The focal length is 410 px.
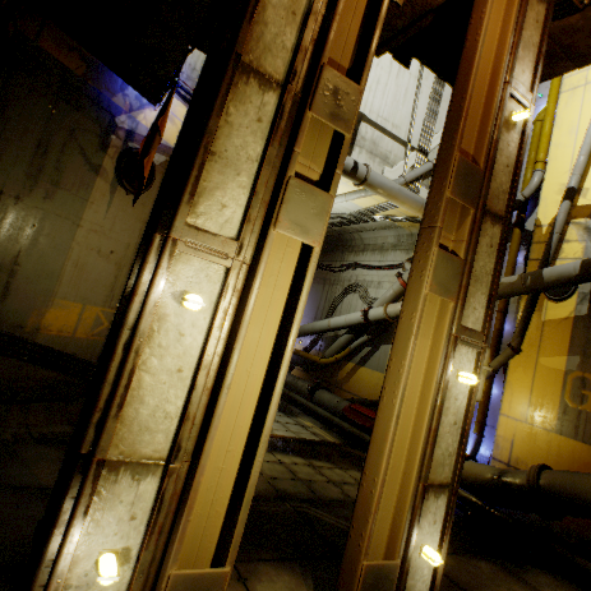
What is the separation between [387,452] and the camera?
12.8 feet

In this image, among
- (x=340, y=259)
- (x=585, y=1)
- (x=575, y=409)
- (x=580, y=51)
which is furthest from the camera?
(x=340, y=259)

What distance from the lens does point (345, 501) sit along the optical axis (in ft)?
24.4

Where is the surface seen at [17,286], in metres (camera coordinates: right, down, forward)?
(-4.02, -0.16, 6.00)

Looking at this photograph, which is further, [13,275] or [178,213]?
[13,275]

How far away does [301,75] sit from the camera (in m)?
3.31

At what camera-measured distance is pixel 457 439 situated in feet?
14.7

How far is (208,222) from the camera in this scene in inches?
119

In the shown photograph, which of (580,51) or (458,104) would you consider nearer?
(458,104)

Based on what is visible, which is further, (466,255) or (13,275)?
(13,275)

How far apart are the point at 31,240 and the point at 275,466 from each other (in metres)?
5.78

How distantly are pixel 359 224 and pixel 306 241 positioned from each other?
1244cm

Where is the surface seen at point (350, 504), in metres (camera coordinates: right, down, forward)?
(0.95, 3.55, 7.34)

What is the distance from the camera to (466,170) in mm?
4192

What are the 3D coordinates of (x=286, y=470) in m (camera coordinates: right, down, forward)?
(-0.16, 3.30, 8.15)

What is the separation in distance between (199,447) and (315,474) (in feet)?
19.4

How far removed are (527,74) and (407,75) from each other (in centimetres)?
746

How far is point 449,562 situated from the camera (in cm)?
626

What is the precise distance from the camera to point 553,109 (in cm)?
1069

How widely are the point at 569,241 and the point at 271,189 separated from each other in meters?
9.60

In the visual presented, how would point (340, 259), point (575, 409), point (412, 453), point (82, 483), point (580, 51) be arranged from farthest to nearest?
1. point (340, 259)
2. point (575, 409)
3. point (580, 51)
4. point (412, 453)
5. point (82, 483)

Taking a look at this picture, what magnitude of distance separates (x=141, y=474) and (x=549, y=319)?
10.00 metres

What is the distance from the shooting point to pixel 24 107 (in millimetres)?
5460
